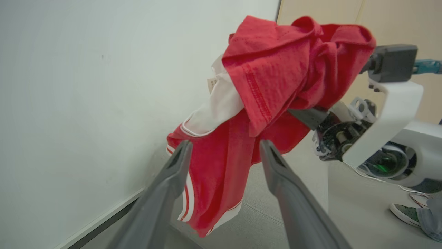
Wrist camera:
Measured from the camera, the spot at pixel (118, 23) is 456 mm away.
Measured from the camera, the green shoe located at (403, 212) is 784 mm away.
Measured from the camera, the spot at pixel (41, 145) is 385 mm away.
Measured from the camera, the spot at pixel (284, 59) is 136 mm away.
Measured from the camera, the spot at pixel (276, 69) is 136 mm away.
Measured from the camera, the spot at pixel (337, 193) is 960 mm away.
